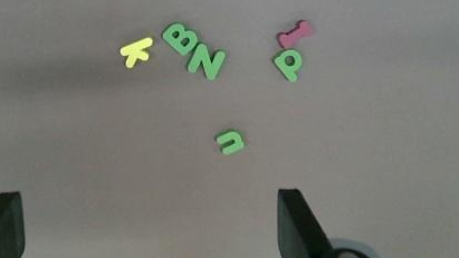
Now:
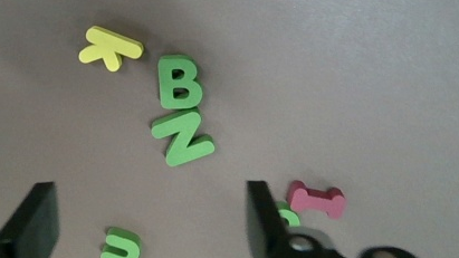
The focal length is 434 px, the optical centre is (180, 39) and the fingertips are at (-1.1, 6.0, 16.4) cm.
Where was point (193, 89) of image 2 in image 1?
[189, 35]
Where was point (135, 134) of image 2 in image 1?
[184, 78]
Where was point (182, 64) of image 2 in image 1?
[173, 28]
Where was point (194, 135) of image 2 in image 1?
[209, 55]
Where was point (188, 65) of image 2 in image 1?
[176, 26]
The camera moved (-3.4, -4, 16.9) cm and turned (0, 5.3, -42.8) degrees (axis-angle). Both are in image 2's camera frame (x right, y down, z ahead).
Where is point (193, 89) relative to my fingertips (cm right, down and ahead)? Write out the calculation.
Match in image 1: (189, 35)
Lens distortion: small
With the camera's turn undone = (189, 35) rotated by (0, -5.3, 42.8) degrees = (153, 28)
Disparity in y = 28 - 89 = -61 px
Pixels from centre = 28 - 39 = -11 px
Depth = (focal length · move down - pixels from centre · move ahead) / disparity = (434 · (-4) - (-11) · 16.9) / (-61) = (-1736 - (-185.9)) / (-61) = -1550.1 / (-61) = 25.4 cm
Right of the camera = (x - centre x) · depth / focal length = (193 - 180) · 25.4 / 434 = 0.8 cm
Down from the camera = (y - centre y) · depth / focal length = (89 - 39) · 25.4 / 434 = 2.9 cm
Offset = (right, down, depth) - fingertips = (0.8, 2.9, 25.4) - (-1.1, 6.0, 16.4) = (1.9, -3.1, 9.0) cm
Between the fingers? no
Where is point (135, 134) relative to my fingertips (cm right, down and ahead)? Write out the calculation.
Match in image 1: (184, 78)
Lens distortion: small
With the camera's turn undone = (184, 78) rotated by (0, -5.3, 42.8) degrees = (120, 56)
Disparity in y = 56 - 134 = -78 px
Pixels from centre = 56 - 39 = 17 px
Depth = (focal length · move down - pixels from centre · move ahead) / disparity = (434 · (-4) - 17 · 16.9) / (-78) = (-1736 - 287.3) / (-78) = -2023.3 / (-78) = 25.9 cm
Right of the camera = (x - centre x) · depth / focal length = (135 - 180) · 25.9 / 434 = -2.7 cm
Down from the camera = (y - centre y) · depth / focal length = (134 - 39) · 25.9 / 434 = 5.7 cm
Offset = (right, down, depth) - fingertips = (-2.7, 5.7, 25.9) - (-1.1, 6.0, 16.4) = (-1.6, -0.3, 9.5) cm
Between the fingers? no
